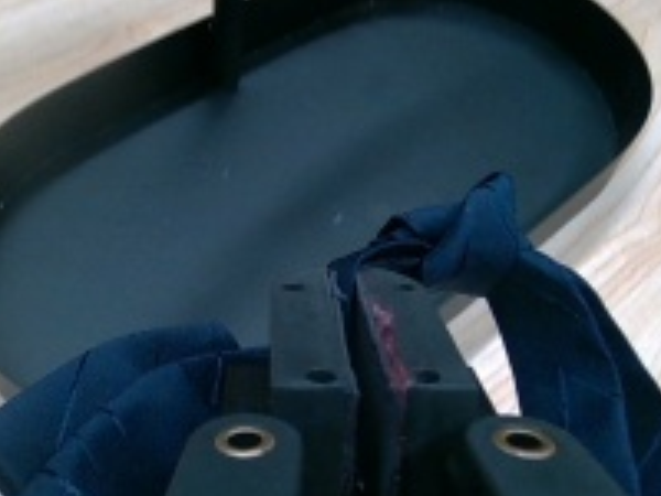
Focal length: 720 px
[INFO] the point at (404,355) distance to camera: 8.5 cm
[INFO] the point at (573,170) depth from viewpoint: 31.0 cm
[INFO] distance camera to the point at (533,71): 34.8 cm
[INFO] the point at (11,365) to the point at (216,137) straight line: 12.4 cm
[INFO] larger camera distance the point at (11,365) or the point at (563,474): The point at (11,365)
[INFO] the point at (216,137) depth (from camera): 29.3 cm
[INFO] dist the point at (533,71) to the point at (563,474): 30.9 cm
